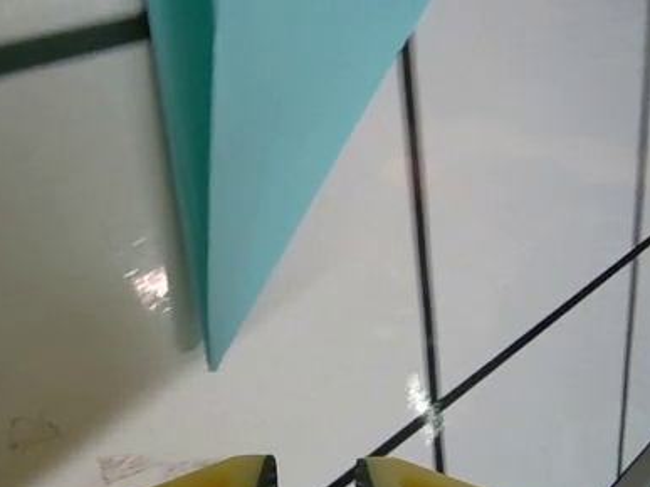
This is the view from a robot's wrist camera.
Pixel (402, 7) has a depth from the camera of 122 millimeters.
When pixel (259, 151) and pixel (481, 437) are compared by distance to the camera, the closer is pixel (259, 151).
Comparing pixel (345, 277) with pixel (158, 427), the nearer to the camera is pixel (158, 427).
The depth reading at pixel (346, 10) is 114 millimeters.
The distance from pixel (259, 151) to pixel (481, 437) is 112 millimeters.
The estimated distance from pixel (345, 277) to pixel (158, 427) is 45 millimeters.
